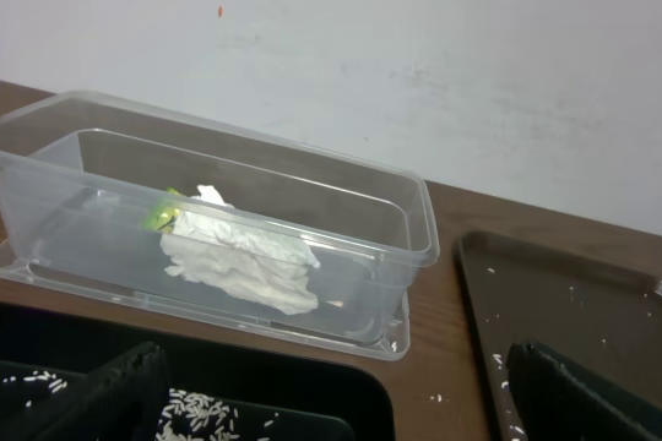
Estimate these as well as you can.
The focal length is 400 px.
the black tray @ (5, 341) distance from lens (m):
0.237
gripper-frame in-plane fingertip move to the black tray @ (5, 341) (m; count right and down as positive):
-0.198, 0.097
